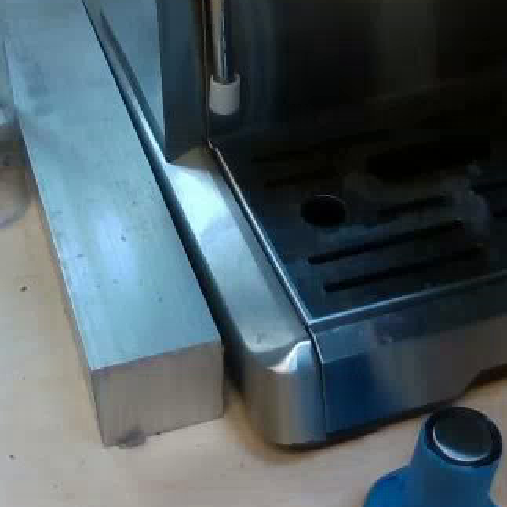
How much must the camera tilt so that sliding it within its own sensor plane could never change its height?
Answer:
~44°
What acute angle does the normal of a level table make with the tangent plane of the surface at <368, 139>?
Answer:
~88°
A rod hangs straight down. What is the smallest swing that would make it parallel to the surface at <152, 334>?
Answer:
~90°
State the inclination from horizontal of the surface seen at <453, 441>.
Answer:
~3°
